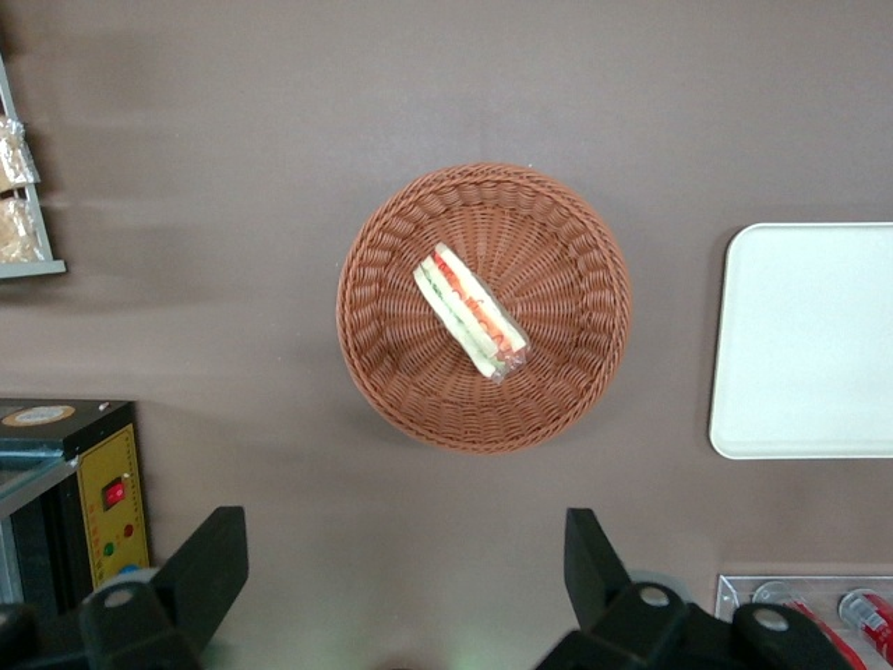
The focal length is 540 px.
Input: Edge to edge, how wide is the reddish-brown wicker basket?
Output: 0.288 meters
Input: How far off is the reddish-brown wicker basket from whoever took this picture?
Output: 0.560 meters
